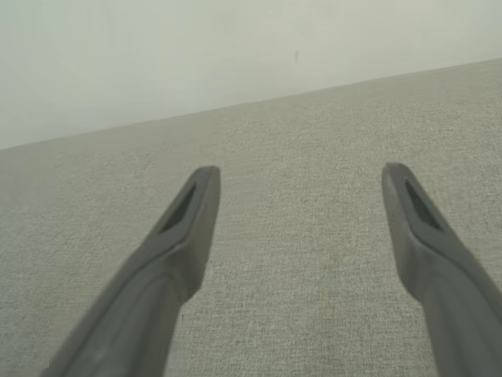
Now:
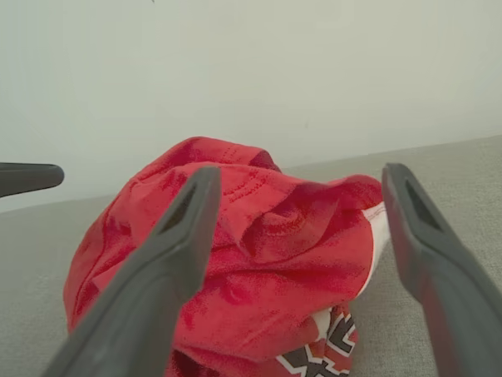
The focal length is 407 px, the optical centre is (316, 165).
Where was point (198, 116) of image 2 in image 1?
[181, 45]
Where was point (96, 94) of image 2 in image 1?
[70, 23]
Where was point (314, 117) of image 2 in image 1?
[308, 44]
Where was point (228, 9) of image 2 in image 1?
out of view
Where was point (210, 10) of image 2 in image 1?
out of view
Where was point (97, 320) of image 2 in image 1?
on the gripper
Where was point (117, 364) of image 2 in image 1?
on the gripper
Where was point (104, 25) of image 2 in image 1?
out of view
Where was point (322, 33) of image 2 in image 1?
out of view
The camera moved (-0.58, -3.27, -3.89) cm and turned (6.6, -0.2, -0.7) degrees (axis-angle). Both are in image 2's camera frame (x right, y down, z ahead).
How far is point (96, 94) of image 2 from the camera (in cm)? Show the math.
Match in image 1: (70, 23)
Lens distortion: small
Corrected for the turn = (70, 23) rotated by (-6.6, 0.2, 0.7) degrees = (81, 71)
Shift in y = 71 - 94 = -23 px
Pixels from centre = 71 - 165 = -94 px
Depth = (focal length * move down - pixels from centre * move ahead) / shift = (407 * (-3.27) - (-94) * (-3.89)) / (-23) = (-1330.89 - 365.66) / (-23) = -1696.55 / (-23) = 73.8 cm
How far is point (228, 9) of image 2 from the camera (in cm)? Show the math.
Match in image 1: out of view, so can't triangulate
Depth by eye ~ 63.2 cm
